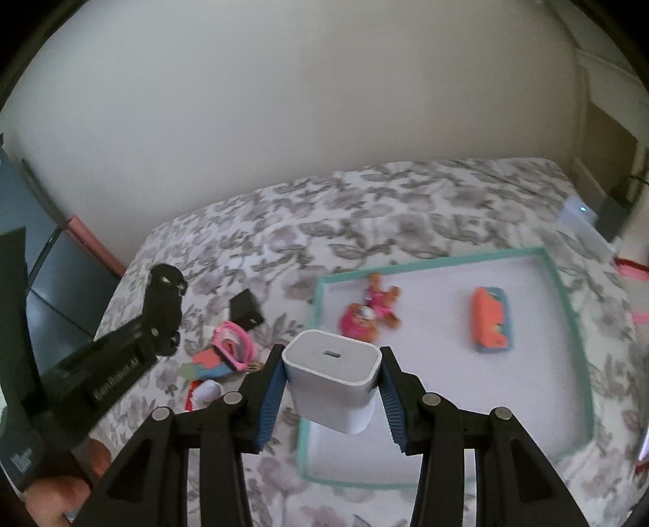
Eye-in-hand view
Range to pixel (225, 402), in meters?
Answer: Approx. 0.071 meters
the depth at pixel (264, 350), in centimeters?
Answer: Approx. 31.2 centimeters
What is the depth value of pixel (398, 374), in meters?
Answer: Approx. 0.089 meters
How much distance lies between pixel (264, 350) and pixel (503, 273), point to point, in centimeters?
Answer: Approx. 31.7 centimeters
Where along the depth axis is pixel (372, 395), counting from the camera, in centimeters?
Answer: Approx. 10.0 centimeters
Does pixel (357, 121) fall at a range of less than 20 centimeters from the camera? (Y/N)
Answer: N
